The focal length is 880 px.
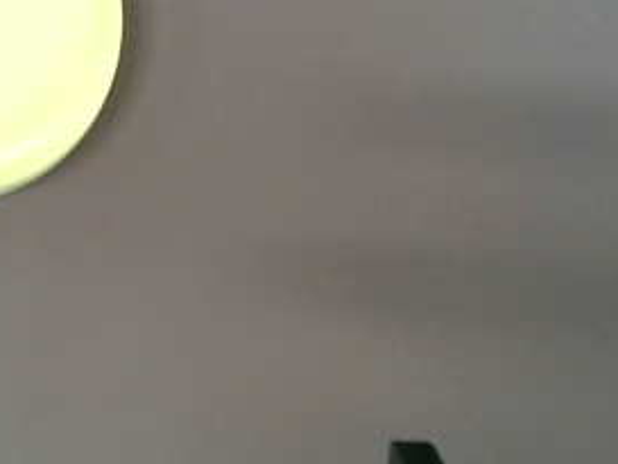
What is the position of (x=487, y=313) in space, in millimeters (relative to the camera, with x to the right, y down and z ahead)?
(91, 41, 479)

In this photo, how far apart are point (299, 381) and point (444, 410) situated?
80 mm

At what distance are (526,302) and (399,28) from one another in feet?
0.52

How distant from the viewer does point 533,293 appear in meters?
0.48

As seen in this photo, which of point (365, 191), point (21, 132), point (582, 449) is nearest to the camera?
point (21, 132)

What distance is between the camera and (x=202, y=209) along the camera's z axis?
1.477ft

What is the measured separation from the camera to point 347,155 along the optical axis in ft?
1.47

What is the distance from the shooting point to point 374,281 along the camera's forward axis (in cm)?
46.9

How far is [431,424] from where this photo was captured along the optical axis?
1.635 ft

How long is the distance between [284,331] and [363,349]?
4.3 cm

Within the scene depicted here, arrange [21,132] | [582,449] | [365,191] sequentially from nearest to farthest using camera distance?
[21,132] < [365,191] < [582,449]

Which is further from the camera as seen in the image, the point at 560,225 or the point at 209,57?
the point at 560,225

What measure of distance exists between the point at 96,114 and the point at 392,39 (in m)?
0.15

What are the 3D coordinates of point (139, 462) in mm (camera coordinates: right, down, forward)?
(-96, 128, 495)

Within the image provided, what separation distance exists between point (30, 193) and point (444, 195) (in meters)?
0.21

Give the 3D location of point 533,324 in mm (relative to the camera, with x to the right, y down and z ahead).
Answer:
(115, 47, 483)

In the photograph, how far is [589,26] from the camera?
17.13 inches

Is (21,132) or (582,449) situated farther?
(582,449)

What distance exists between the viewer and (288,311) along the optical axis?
0.47 meters

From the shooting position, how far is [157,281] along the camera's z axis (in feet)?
1.51

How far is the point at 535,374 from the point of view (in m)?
0.49

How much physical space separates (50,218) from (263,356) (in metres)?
0.14

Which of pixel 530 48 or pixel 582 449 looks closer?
pixel 530 48
